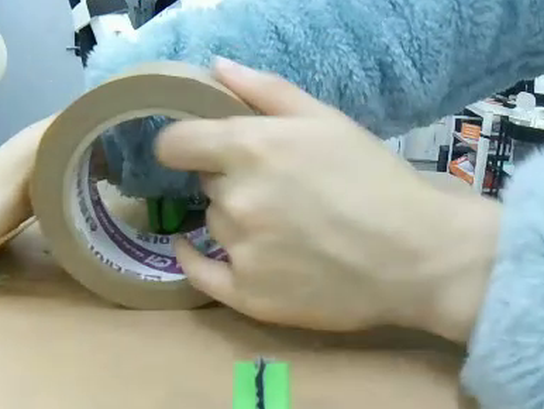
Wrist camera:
Q: Find out if point column 150, row 210 is farther than 700mm from the camera
1. Yes
2. No
A: 2. No
Q: Find out if point column 317, row 274 is farther than 100mm from the camera
1. Yes
2. No
A: 1. Yes
Q: Find out if point column 11, row 99 is farther than 7600mm from the camera
1. Yes
2. No
A: 2. No
